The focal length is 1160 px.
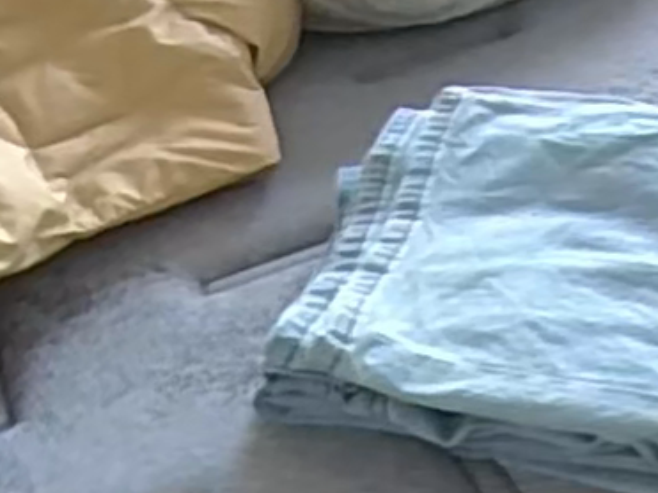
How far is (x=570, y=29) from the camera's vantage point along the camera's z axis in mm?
849

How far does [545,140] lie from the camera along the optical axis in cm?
65.4

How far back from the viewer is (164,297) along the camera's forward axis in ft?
2.336

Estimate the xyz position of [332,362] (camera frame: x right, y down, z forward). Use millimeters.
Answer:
(3, 52, 536)

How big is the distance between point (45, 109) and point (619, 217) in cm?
38.8

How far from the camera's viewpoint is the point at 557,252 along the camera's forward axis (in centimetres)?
58.8

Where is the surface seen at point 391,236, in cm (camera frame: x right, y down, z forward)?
(3.4, -0.5, 62.9)

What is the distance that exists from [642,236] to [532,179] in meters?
0.073

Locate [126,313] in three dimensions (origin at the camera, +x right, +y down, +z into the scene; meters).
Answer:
(-0.113, 0.037, 0.710)

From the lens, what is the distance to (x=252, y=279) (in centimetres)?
71.3

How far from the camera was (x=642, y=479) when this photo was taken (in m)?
0.537

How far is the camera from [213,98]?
0.781 metres

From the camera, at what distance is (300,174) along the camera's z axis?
759mm

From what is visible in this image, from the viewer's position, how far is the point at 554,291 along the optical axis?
0.567 meters

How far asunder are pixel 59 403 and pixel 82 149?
179 millimetres
